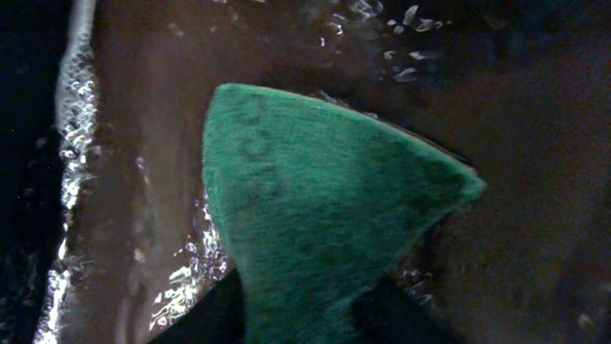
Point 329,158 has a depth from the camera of 8.2 cm.
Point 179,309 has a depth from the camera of 10.3 cm.
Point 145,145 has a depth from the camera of 9.8 cm.
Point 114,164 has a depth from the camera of 10.6 cm.
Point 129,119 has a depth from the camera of 10.1 cm.
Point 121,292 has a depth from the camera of 10.7 cm.
